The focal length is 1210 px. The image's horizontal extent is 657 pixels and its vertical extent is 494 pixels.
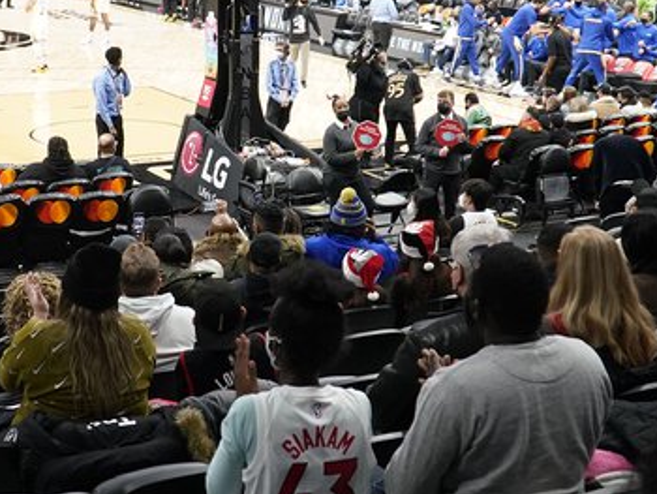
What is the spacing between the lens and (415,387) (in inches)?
161

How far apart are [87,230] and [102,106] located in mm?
3572

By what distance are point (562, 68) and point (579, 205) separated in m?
7.31

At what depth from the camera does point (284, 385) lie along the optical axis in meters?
3.24

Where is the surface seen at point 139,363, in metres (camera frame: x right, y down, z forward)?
(-0.66, 0.41, 4.22)

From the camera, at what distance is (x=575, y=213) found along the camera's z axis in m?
12.2

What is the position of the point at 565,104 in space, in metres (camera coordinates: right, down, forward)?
(2.82, -1.70, 14.53)

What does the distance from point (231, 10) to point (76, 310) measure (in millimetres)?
8811

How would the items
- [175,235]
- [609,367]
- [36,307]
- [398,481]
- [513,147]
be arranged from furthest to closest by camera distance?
[513,147], [175,235], [36,307], [609,367], [398,481]

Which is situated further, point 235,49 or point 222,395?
point 235,49

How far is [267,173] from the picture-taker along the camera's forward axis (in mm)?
12077

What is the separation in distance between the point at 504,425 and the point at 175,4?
2680 centimetres

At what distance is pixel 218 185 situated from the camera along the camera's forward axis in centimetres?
1168

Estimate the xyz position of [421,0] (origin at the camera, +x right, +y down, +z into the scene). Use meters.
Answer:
(2.12, -5.62, 27.67)

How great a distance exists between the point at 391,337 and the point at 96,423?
2.01 meters

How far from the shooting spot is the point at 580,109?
1424 centimetres

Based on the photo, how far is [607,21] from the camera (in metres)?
19.3

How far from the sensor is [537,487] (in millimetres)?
3255

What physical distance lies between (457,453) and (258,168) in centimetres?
898

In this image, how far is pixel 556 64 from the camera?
62.3 feet

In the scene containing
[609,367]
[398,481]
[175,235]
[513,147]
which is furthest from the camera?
[513,147]

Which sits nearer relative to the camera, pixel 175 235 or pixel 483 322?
pixel 483 322

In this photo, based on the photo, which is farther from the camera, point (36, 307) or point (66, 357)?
point (36, 307)
